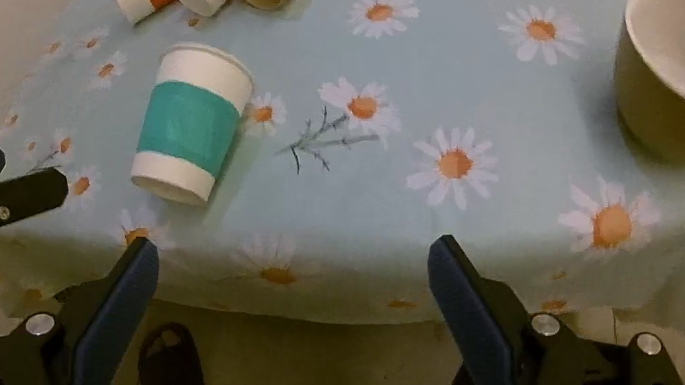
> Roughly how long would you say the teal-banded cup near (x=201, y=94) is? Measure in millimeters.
Around 103 millimetres.
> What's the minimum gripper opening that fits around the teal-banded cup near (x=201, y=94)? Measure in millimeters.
Around 60 millimetres.
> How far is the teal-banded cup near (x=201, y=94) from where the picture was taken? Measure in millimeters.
Around 252 millimetres.
